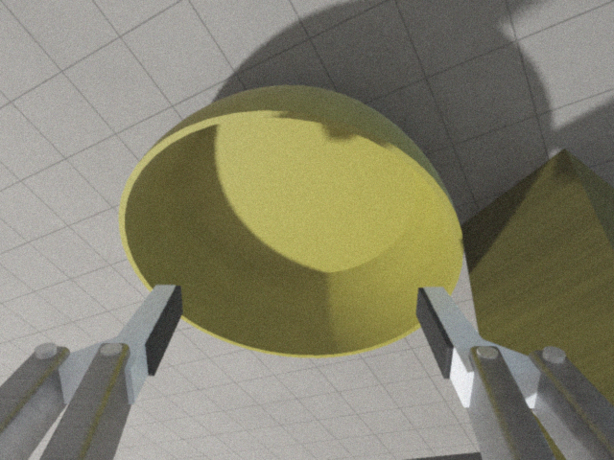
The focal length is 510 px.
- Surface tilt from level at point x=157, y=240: 75 degrees
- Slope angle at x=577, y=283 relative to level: 90 degrees
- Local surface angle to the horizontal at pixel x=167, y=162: 69 degrees
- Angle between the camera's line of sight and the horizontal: 47 degrees
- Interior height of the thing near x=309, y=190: 4 cm
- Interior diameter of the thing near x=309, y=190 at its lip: 11 cm
